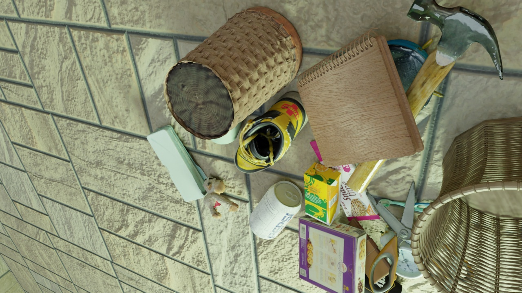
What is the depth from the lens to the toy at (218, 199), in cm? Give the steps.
Edges: (208, 177), (229, 211)
True span across the line of sight ≈ 9.6 cm
Span in pixels = √((229 − 208)² + (211 − 177)²) = 40 px
Focal length ≈ 370 px
Distance = focal length × true span / span in pixels = 370 × 9.6 / 40 = 88.8 cm
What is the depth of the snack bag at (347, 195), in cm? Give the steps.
Edges: (312, 140), (351, 218)
True span across the line of sight ≈ 17.1 cm
Span in pixels = √((351 − 312)² + (218 − 140)²) = 87 px
Distance = focal length × true span / span in pixels = 370 × 17.1 / 87 = 72.7 cm
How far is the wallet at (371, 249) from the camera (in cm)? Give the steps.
Edges: (349, 220), (387, 275)
True span across the line of sight ≈ 13.6 cm
Span in pixels = √((387 − 349)² + (275 − 220)²) = 67 px
Distance = focal length × true span / span in pixels = 370 × 13.6 / 67 = 75.1 cm
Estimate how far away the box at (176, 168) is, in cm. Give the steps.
Edges: (158, 128), (201, 198)
True span across the line of sight ≈ 20.0 cm
Span in pixels = √((201 − 158)² + (198 − 128)²) = 82 px
Distance = focal length × true span / span in pixels = 370 × 20.0 / 82 = 90.2 cm
